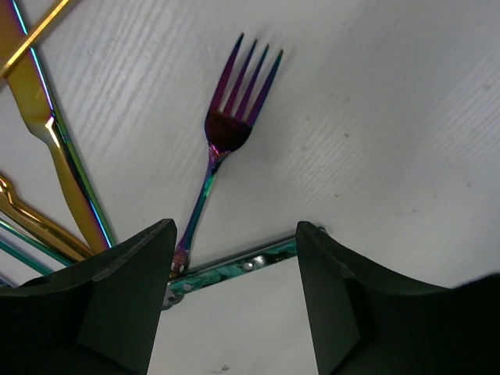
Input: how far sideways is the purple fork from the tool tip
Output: left: 5 mm
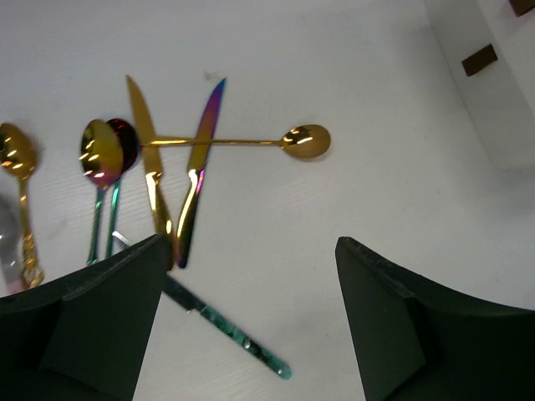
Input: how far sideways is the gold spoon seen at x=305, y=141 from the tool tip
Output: right: 50 mm
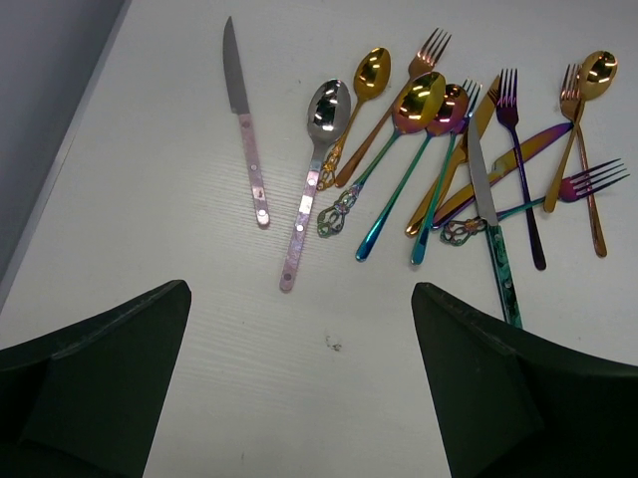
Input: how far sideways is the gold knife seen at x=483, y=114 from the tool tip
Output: right: 183 mm
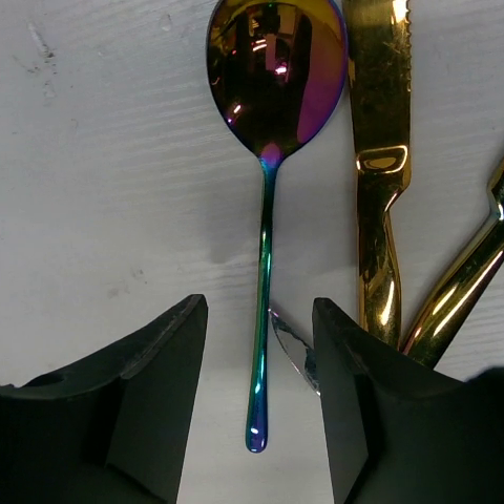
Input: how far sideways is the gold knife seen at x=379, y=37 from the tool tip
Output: right: 36 mm
